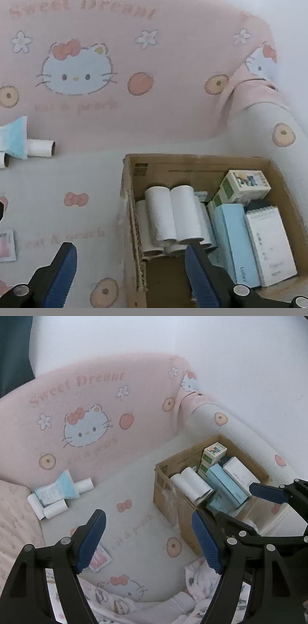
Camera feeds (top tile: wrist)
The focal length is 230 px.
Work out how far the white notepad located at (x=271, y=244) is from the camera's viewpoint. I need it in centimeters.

Estimated at 33 cm.

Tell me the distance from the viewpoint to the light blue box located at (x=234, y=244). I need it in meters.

Looks like 0.34 m.

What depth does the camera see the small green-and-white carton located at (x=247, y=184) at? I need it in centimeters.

About 39 cm from the camera.

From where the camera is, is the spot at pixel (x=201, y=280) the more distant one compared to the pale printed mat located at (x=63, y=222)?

No

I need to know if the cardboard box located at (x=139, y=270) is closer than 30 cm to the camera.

Yes

